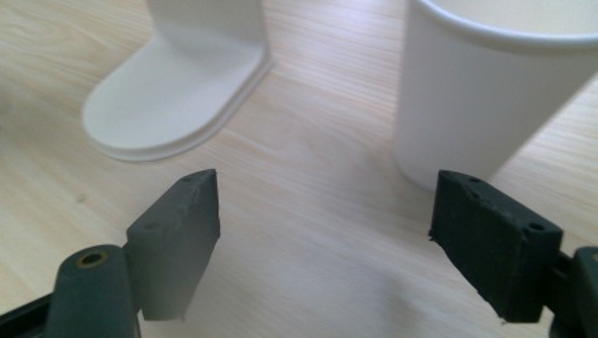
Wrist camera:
Question: Tell me which of the surface at (271,65) and the cup seen at (492,90) sits nearer to the lens.
Answer: Should be the cup seen at (492,90).

Question: Is the surface at (590,230) further back in the scene than the surface at (330,19)?
Answer: no

Question: depth from camera for the surface at (237,54)
Answer: 8.8 inches, roughly.

Question: Does the surface at (268,223) appear deeper in the image than the surface at (425,16)?
Answer: yes

Question: Depth to the surface at (567,96), please.
Answer: It's roughly 3.9 inches from the lens.

